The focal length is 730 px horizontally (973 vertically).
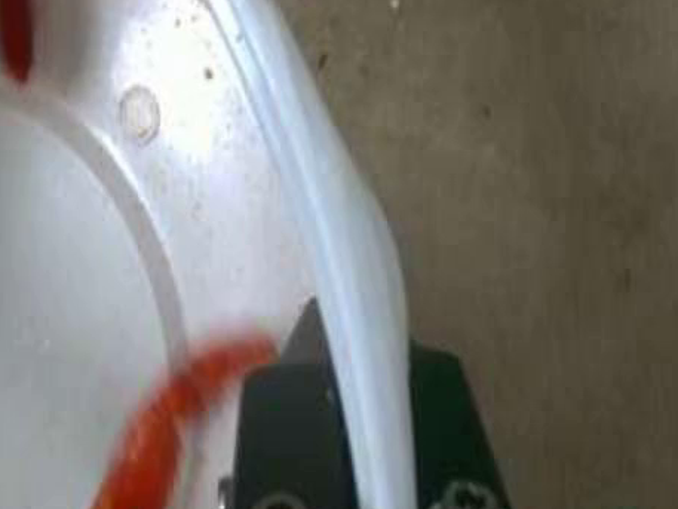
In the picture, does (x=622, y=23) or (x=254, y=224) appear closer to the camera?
(x=254, y=224)

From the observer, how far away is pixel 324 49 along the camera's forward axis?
74.9cm

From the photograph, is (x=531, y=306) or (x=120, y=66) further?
(x=531, y=306)

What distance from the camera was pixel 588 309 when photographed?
27.87 inches

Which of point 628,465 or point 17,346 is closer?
point 17,346

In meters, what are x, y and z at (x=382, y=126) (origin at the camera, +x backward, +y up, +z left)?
(-0.746, 0.096, -0.042)

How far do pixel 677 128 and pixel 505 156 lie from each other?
5.88 inches

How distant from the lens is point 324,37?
2.464 ft

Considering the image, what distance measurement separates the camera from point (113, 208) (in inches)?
7.34

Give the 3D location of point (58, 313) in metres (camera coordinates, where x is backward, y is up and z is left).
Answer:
(-0.190, -0.012, 0.076)

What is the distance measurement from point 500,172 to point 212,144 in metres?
0.574

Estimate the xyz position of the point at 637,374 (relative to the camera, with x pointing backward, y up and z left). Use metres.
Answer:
(-0.701, -0.086, -0.278)

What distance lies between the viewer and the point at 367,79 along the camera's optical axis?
2.444ft

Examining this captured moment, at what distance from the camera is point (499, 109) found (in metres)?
0.715

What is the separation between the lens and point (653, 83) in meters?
0.680

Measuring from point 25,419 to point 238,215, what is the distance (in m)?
0.075

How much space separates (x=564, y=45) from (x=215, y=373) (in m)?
0.591

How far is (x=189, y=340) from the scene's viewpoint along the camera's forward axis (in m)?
0.185

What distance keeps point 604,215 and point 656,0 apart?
15.0cm

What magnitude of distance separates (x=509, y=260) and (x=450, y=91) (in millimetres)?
137

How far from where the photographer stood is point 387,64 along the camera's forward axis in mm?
738
